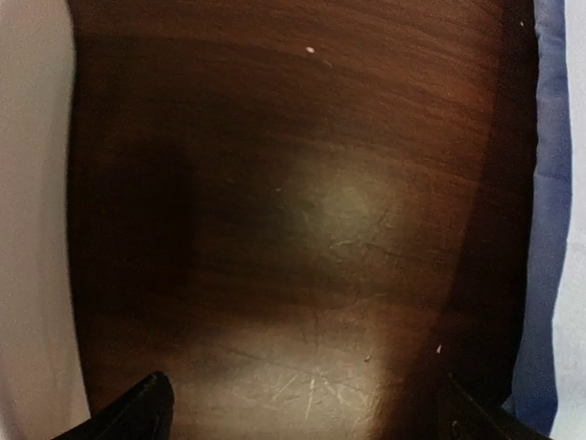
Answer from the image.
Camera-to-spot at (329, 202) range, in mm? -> approx. 130 millimeters
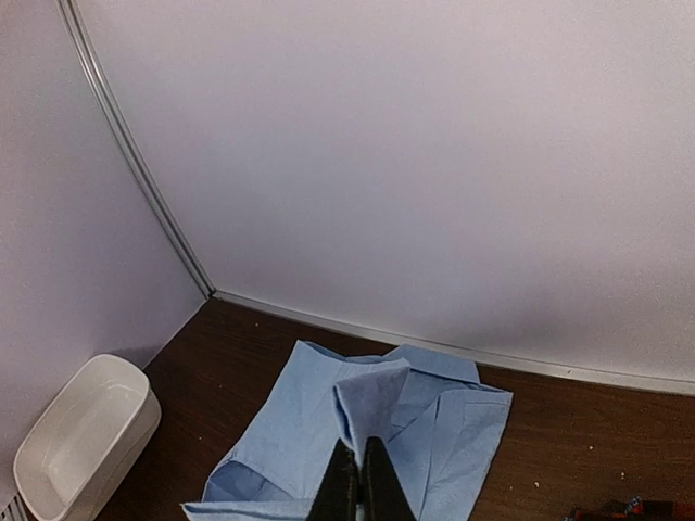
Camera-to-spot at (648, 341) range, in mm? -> approx. 374 millimeters
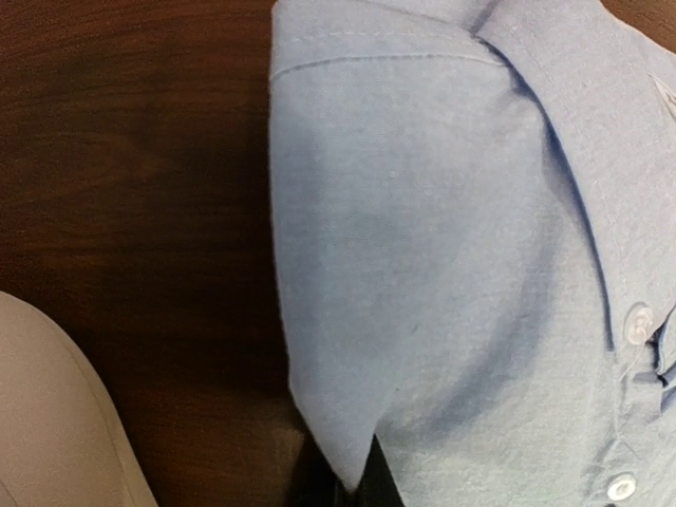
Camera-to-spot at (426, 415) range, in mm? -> approx. 82 millimeters
